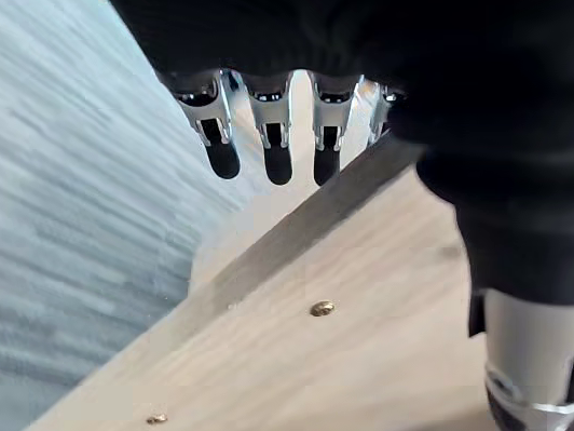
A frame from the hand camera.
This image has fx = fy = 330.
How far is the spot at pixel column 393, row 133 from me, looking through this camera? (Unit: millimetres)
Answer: 64 millimetres from the camera.
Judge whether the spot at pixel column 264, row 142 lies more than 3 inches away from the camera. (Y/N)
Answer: Y
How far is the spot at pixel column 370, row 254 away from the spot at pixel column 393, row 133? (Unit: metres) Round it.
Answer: 0.07 metres or so.
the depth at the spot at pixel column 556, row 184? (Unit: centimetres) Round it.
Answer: That's 4 centimetres.
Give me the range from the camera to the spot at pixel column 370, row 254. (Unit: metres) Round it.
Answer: Its depth is about 0.12 metres.
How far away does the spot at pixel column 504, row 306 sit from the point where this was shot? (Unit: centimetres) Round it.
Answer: Approximately 6 centimetres.
